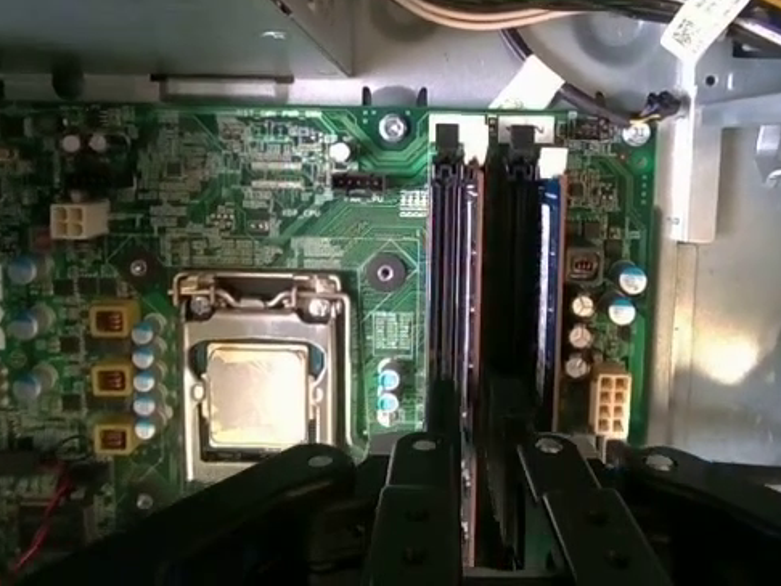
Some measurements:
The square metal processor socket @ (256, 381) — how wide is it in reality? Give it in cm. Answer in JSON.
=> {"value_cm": 3.1}
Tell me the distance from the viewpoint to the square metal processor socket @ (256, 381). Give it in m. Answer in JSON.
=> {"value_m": 0.190}
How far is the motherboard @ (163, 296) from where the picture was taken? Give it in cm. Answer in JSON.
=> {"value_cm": 19.2}
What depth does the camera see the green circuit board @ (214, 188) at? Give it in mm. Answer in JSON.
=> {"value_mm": 189}
